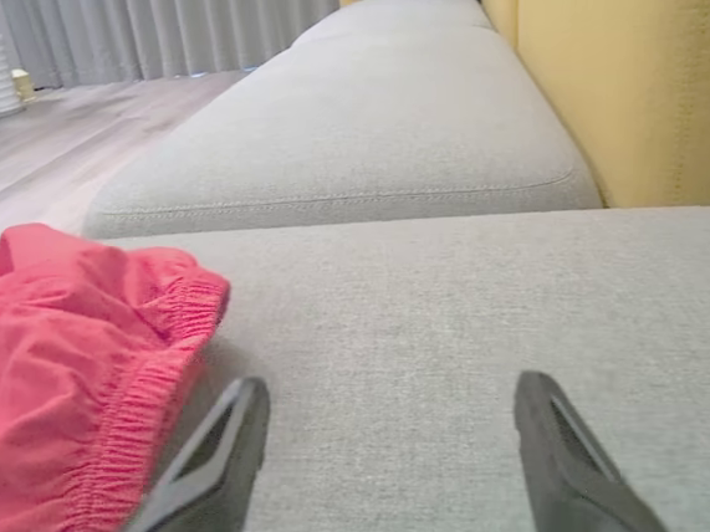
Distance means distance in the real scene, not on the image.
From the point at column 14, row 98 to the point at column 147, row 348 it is 362.6cm.
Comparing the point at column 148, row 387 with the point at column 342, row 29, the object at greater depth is the point at column 342, row 29.
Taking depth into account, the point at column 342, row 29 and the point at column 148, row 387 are 157.4cm apart.
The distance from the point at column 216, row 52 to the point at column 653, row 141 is 360.5cm.
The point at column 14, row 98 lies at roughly 332.3cm from the camera.
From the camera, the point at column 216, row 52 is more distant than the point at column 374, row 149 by 313.7cm.
